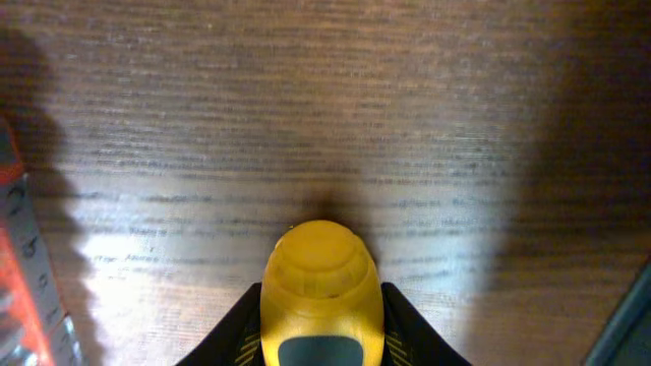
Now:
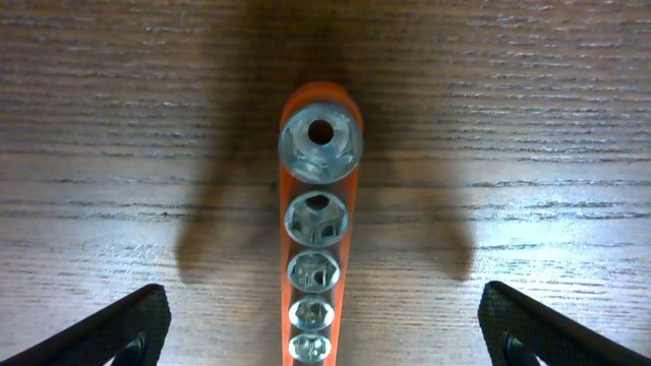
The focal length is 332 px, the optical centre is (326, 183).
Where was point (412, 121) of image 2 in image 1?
[73, 135]
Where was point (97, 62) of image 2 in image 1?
out of view
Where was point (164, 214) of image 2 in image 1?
out of view
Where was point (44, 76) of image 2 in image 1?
out of view
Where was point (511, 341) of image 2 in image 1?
on the gripper
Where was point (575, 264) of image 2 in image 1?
hidden
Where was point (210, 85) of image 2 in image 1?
out of view
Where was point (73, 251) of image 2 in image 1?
out of view
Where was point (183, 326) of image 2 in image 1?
out of view
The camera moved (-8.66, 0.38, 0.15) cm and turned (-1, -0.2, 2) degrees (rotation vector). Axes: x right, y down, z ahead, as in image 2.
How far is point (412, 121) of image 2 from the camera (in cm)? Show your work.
In image 1: (73, 135)
Lens distortion: small
Without the rotation = (73, 135) rotated by (1, 0.2, -2) degrees = (73, 138)
Parallax in x = 73 − 412 = -339 px
Pixels from centre = 73 − 326 = -253 px
Depth = (focal length × move right − pixels from centre × move ahead) / parallax = (332 × (-8.66) − (-253) × 0.15) / (-339) = (-2875.12 − (-37.95)) / (-339) = -2837.17 / (-339) = 8.4 cm
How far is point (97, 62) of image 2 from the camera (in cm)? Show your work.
In image 1: out of view, so can't triangulate
Estimated depth ≈ 7.7 cm
